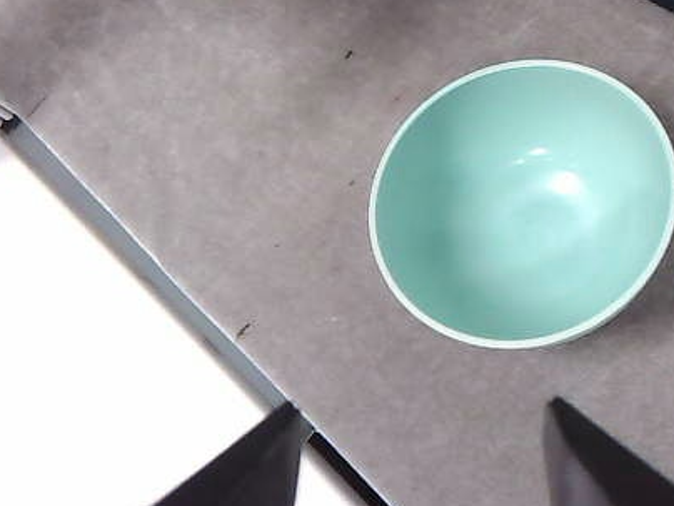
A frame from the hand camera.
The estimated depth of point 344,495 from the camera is 13.1 in.
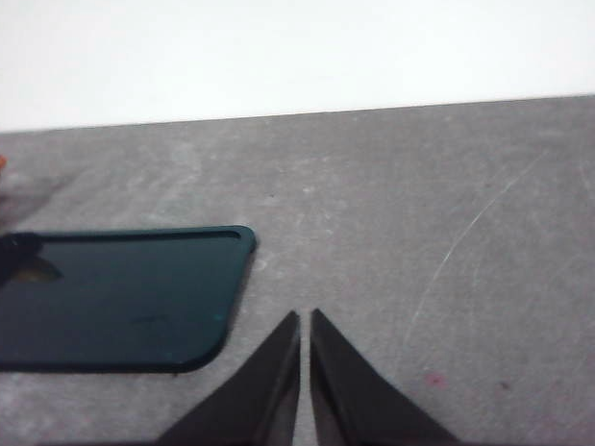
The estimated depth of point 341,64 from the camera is 26.2 in.
